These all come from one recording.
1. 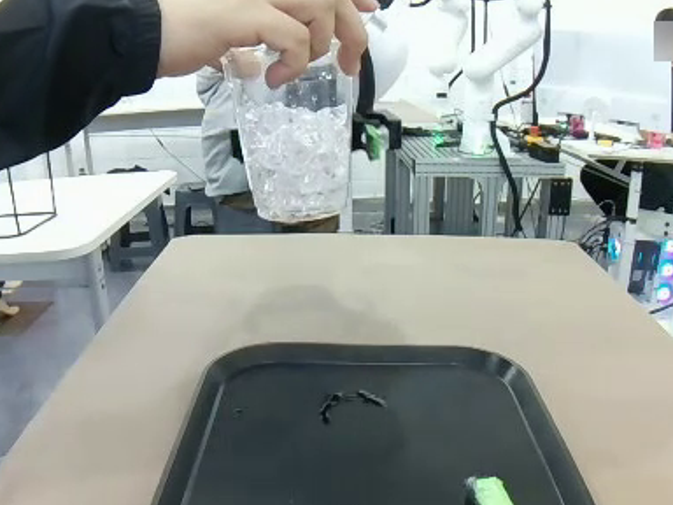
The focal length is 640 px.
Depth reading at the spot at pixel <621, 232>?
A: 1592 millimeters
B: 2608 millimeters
B
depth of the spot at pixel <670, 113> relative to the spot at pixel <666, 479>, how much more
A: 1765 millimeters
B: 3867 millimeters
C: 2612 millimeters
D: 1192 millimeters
A
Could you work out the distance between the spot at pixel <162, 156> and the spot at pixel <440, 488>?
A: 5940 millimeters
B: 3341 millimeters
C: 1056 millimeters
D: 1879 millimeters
B
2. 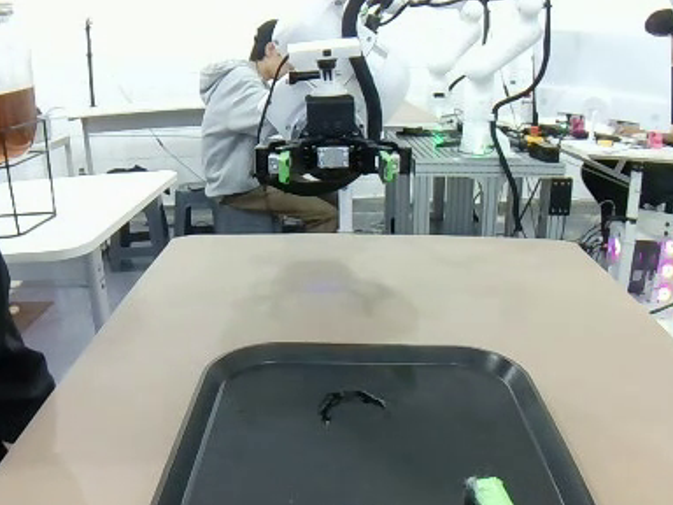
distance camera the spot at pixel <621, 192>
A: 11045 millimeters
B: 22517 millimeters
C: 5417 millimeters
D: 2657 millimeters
D
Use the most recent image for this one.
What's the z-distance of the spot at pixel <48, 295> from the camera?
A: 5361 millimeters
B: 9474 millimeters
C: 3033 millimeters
C
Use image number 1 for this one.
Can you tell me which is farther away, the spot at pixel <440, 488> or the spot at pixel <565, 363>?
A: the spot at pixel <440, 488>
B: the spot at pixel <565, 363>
B
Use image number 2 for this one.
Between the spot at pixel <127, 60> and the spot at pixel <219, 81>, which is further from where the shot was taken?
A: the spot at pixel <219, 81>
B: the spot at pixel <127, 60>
B
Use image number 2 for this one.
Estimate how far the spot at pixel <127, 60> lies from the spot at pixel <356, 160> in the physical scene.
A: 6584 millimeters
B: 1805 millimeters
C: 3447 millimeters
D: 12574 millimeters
C
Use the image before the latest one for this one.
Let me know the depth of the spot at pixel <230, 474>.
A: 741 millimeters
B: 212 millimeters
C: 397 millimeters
C
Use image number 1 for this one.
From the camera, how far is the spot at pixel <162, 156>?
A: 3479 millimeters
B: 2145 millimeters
A
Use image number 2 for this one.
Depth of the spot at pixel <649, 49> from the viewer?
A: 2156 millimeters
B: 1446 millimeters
A
